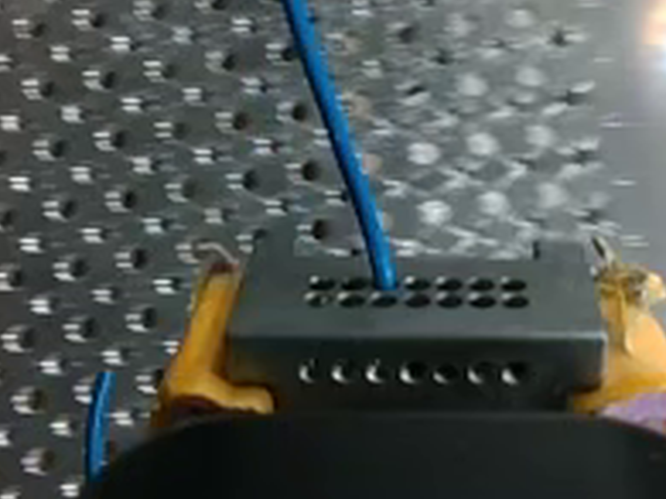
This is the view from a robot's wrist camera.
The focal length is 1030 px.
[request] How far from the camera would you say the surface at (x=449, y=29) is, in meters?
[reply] 0.349 meters.
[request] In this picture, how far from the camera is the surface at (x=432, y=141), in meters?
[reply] 0.349 meters.
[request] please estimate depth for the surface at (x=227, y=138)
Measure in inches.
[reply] 13.9 inches.
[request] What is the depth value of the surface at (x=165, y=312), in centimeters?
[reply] 34.9 centimeters.
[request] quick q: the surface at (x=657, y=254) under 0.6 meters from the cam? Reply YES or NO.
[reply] YES.
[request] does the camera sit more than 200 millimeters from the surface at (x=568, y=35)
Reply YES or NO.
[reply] YES.
